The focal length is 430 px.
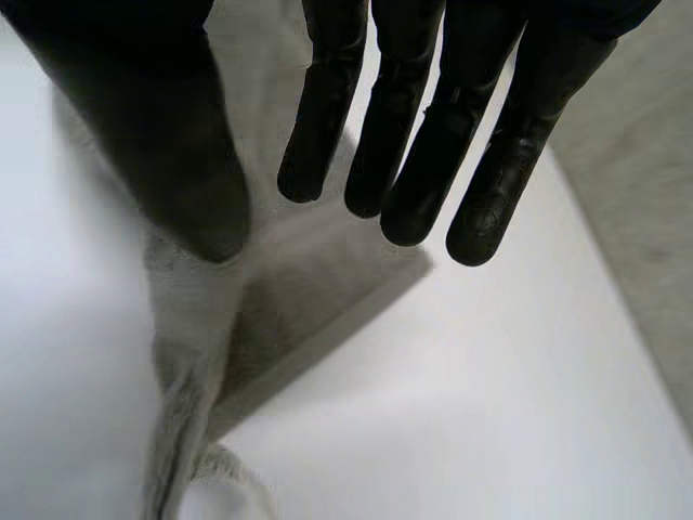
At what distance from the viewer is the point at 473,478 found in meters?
0.345

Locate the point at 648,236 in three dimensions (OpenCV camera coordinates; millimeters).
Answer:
(472, -31, 653)

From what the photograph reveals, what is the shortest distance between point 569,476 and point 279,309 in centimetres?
34.1

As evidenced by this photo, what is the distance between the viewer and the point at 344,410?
0.303 meters

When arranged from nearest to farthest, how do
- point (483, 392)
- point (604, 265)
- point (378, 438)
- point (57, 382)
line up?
point (57, 382) → point (378, 438) → point (483, 392) → point (604, 265)

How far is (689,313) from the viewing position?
2.018 feet

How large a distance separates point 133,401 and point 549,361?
1.421 feet

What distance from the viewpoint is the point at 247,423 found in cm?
26.1

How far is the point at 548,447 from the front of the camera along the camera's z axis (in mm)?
416

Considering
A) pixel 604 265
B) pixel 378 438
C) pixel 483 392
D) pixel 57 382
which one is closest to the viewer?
pixel 57 382

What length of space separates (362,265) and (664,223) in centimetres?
54.0

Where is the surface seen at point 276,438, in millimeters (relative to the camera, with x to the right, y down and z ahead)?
(-41, 114, 266)

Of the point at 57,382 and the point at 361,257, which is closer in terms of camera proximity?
the point at 57,382

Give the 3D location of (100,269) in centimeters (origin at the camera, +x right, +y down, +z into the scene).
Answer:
(-14.1, 0.7, 24.7)

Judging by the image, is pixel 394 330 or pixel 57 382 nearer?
pixel 57 382

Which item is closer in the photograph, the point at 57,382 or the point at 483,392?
the point at 57,382

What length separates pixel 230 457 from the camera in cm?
24.7

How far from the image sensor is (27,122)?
25.7cm

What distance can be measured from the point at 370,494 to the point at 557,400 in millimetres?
276

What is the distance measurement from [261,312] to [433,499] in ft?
0.618

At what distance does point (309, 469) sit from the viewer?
0.269 meters

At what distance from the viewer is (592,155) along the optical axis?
2.345 ft

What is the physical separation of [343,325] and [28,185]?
0.226m
